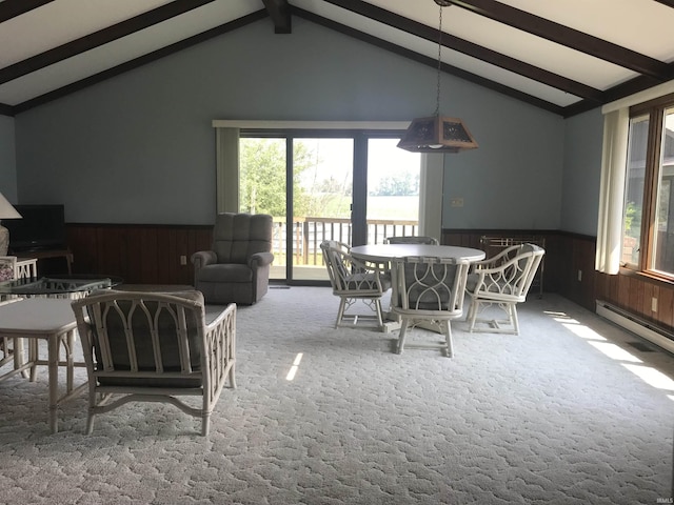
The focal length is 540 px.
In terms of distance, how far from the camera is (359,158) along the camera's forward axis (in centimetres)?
661

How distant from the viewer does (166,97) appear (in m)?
6.61

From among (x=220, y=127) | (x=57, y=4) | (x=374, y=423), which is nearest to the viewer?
(x=374, y=423)

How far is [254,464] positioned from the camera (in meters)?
2.36

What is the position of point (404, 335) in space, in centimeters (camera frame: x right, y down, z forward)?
(51, 62, 407)

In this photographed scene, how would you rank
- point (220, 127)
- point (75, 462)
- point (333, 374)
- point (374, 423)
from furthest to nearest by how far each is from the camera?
point (220, 127) → point (333, 374) → point (374, 423) → point (75, 462)

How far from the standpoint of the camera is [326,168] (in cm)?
669

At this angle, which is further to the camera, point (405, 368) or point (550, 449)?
point (405, 368)

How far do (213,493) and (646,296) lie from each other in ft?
13.1

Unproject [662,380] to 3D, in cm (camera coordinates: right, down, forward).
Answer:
(210, 82, 347)

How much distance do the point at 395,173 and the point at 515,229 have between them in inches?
63.6

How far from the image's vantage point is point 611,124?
4996 millimetres

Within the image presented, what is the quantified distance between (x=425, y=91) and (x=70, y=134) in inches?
175

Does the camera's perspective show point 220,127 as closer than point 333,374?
No

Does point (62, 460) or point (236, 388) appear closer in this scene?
point (62, 460)

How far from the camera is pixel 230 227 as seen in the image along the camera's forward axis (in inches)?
236

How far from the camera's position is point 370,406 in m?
3.01

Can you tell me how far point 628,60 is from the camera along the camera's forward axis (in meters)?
4.14

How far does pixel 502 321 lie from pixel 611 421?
2148mm

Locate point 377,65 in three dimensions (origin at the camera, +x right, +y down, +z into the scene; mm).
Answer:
(485, -2237, 6441)

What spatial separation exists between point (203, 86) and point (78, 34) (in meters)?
1.58

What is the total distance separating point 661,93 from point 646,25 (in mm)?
675

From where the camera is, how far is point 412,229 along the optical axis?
22.5 feet
